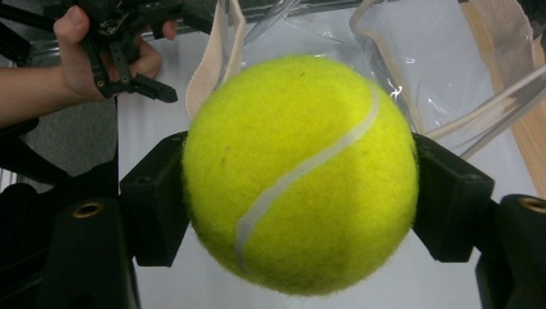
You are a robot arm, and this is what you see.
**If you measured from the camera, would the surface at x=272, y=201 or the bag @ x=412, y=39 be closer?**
The surface at x=272, y=201

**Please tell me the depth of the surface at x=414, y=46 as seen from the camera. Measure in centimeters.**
About 37.6 centimeters

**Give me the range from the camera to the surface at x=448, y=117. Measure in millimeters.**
About 341 millimeters

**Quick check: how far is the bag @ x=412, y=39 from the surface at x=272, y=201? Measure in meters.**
About 0.407 meters

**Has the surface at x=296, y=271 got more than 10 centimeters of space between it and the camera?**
No

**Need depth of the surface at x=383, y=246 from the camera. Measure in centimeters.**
About 6.8 centimeters

